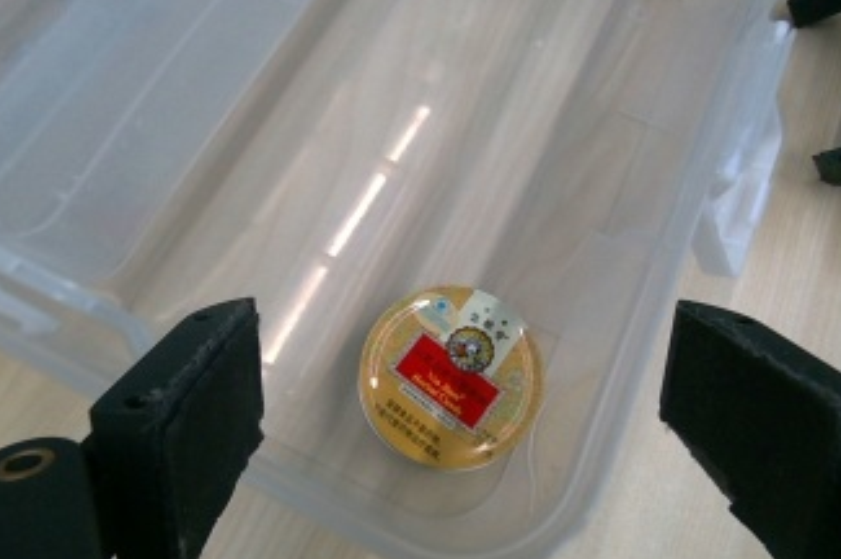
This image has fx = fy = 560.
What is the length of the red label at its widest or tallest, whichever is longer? 37 millimetres.
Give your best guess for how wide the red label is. 15 millimetres.
